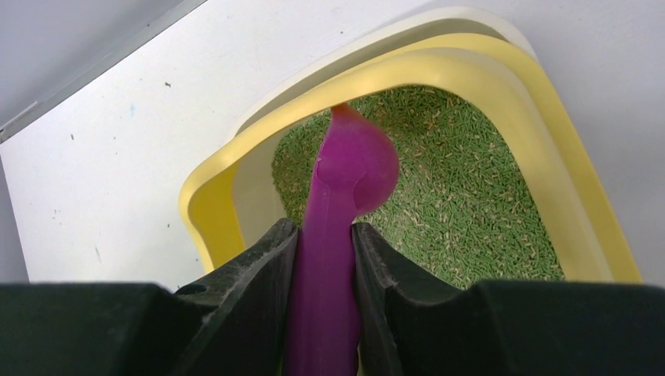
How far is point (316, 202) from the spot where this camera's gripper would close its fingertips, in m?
0.012

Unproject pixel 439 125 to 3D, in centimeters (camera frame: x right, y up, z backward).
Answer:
(9.4, 5.2, -28.8)

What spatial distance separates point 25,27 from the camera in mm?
440

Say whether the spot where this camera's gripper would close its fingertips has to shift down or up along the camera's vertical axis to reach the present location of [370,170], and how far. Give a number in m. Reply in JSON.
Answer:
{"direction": "up", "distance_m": 0.027}

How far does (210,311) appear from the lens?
0.050 metres

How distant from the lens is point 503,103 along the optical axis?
151 millimetres

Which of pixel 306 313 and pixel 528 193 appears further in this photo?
pixel 528 193

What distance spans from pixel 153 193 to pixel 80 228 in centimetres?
21.2

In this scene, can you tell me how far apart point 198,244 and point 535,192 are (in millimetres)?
218

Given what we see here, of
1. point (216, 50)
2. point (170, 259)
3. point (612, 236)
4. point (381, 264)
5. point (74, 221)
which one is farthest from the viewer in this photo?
point (74, 221)

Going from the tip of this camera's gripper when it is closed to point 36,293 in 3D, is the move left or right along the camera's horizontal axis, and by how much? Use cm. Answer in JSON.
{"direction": "left", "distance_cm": 2.6}

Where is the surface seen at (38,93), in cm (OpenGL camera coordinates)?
(-53.0, 16.9, -60.7)

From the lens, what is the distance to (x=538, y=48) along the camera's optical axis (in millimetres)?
268

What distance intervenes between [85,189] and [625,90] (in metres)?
0.720

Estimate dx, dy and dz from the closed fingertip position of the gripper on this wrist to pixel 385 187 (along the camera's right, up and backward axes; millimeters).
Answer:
(34, 18, -40)

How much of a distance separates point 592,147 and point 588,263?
0.479 feet

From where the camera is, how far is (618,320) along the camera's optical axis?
0.104 feet

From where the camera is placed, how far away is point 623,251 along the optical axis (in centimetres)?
18.7

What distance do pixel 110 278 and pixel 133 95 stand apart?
30.7cm

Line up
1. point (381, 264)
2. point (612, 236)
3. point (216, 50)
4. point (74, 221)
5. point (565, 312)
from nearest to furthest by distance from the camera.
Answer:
point (565, 312) < point (381, 264) < point (612, 236) < point (216, 50) < point (74, 221)

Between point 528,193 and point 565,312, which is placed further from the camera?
point 528,193

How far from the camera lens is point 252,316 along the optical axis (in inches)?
2.89

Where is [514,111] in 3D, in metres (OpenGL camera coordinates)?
(0.083, 0.034, -0.151)

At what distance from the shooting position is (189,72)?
1.460ft

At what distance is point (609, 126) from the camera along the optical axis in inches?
9.92

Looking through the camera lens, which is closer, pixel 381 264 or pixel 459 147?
pixel 381 264
